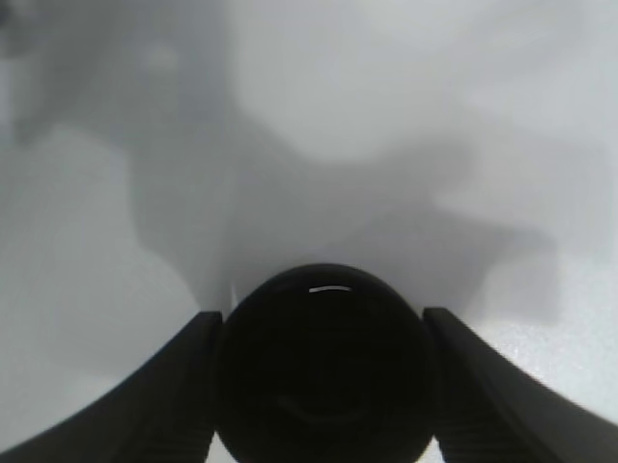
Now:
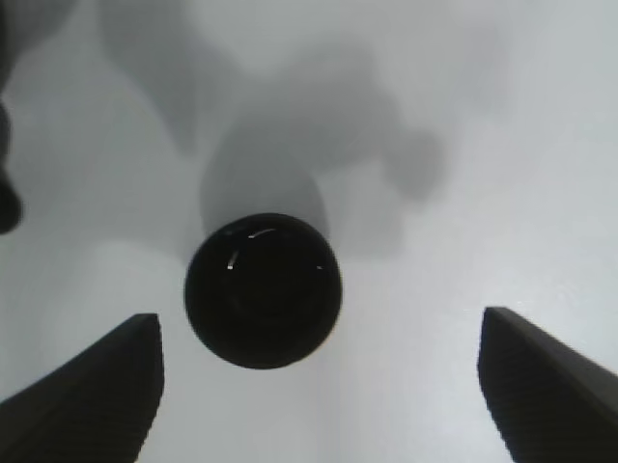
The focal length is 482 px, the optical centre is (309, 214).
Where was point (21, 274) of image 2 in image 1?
out of view
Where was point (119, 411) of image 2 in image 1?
on the gripper
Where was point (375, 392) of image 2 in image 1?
out of view
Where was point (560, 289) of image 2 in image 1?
out of view
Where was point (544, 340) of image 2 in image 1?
on the gripper
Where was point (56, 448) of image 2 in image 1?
on the gripper
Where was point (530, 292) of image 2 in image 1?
out of view
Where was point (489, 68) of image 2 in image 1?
out of view
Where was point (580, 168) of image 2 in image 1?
out of view
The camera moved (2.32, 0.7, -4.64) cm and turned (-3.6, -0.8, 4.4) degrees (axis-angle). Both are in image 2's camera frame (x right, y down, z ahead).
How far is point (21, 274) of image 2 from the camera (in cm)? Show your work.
In image 1: out of view, so can't triangulate
Depth ≈ 19.0 cm
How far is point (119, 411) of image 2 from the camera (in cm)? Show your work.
In image 1: it moves with the camera, so can't triangulate
Depth ≈ 9.6 cm
